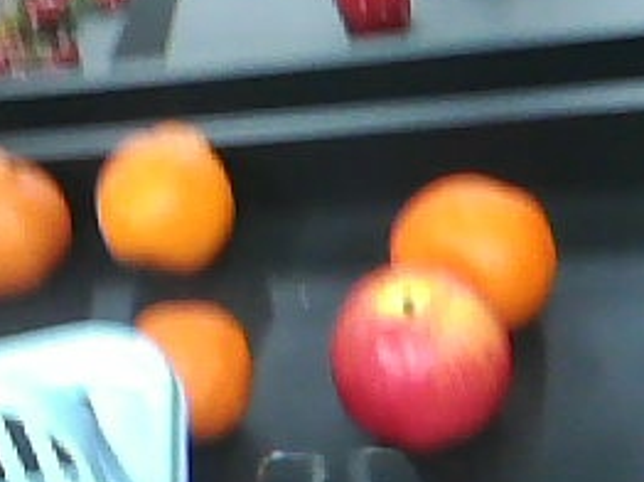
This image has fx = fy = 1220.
Prompt: narrower than 2 inches, the apple near (421, 350)?
Response: no

